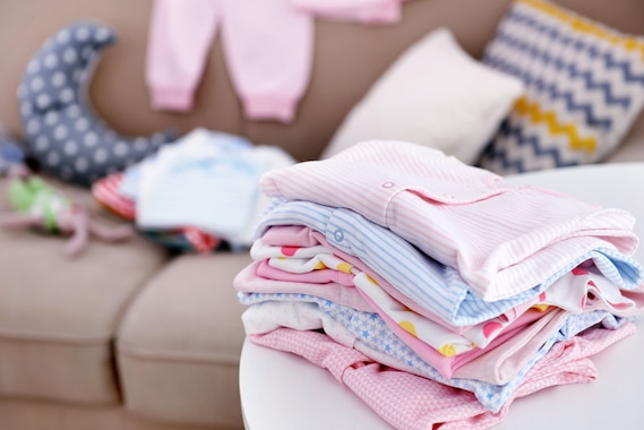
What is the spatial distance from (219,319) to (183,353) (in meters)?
0.08

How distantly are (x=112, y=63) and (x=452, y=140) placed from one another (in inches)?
37.9

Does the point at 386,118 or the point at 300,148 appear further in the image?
the point at 300,148

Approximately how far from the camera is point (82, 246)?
150 centimetres

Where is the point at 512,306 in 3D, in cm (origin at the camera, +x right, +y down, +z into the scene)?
(17, 8, 64)

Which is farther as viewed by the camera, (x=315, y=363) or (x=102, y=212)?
(x=102, y=212)

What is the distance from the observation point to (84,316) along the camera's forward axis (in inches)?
52.9

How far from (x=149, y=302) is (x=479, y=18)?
0.98 m

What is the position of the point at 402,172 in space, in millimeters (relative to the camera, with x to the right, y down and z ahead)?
(89, -47, 814)

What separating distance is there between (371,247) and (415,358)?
11cm

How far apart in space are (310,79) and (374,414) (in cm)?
123

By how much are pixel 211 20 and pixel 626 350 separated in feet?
4.53

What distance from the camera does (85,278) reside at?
1416 mm

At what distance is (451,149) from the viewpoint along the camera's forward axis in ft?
4.61

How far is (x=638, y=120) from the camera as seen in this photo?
144 cm

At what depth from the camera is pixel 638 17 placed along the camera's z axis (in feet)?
5.33

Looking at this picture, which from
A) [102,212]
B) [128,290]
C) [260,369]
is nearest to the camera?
[260,369]

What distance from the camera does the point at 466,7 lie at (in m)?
1.70

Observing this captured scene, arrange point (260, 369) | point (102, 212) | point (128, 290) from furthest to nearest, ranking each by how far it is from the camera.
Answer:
1. point (102, 212)
2. point (128, 290)
3. point (260, 369)

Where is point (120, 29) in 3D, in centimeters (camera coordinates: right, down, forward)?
(-51, -47, 187)

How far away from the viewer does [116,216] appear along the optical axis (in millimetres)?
1661

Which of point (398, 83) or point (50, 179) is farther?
point (50, 179)

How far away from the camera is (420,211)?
0.67m
